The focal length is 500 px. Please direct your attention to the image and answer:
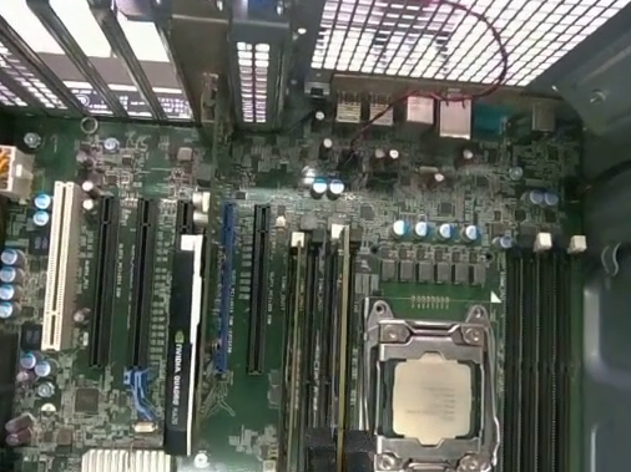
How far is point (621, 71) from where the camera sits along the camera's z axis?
21.2 centimetres

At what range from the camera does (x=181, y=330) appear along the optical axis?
194mm

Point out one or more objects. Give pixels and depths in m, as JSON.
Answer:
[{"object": "CPU socket", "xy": [428, 395], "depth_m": 0.263}]

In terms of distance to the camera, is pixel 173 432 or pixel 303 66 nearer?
pixel 173 432

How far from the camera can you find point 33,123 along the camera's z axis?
266mm

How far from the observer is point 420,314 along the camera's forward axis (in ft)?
0.903

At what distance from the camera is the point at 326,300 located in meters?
0.269

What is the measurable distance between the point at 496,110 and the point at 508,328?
12.3cm

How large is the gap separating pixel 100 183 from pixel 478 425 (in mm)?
244

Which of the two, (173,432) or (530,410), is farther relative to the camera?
(530,410)

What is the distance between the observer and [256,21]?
0.170m

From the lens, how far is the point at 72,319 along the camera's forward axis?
9.87 inches

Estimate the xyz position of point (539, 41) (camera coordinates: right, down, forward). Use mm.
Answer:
(95, -83, 215)

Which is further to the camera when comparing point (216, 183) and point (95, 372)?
point (95, 372)

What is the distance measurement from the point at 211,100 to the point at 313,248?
0.317 ft

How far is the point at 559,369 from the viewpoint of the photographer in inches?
10.89

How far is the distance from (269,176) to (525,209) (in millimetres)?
149

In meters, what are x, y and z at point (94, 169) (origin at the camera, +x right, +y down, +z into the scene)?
(-0.119, -0.036, 0.265)
